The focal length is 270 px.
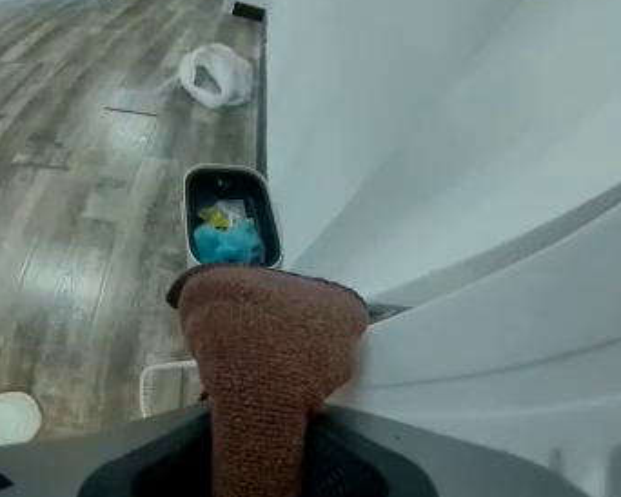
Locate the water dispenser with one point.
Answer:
(585, 253)

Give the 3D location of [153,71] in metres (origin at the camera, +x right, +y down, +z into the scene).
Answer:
(-0.597, -0.726, 0.881)

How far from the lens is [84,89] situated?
0.70 metres

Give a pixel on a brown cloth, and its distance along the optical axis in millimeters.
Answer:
[267, 341], 84 millimeters

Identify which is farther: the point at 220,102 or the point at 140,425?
the point at 220,102

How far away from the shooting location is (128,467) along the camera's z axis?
45mm

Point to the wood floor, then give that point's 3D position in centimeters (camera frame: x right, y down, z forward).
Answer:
[22, 160], at (-79.2, -26.9, 50.2)

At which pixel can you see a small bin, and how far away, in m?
(227, 218), 0.535 m

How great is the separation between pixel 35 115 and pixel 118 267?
2.202 feet

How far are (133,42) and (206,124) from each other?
0.71 metres

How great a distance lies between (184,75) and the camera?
0.88 metres

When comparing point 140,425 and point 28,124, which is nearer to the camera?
point 140,425

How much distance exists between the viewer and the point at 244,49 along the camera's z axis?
47.86 inches

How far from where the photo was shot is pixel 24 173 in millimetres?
491

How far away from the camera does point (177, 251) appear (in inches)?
23.47

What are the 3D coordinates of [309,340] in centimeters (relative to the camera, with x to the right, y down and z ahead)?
(0.0, 3.1, 8.9)

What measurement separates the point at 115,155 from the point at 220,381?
0.83 m

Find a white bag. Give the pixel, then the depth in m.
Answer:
(216,75), 0.937 m

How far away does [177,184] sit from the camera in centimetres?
68.3

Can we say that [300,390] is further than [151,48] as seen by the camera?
No

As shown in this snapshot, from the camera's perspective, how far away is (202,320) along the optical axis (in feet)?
0.29

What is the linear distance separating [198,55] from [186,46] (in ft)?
0.84
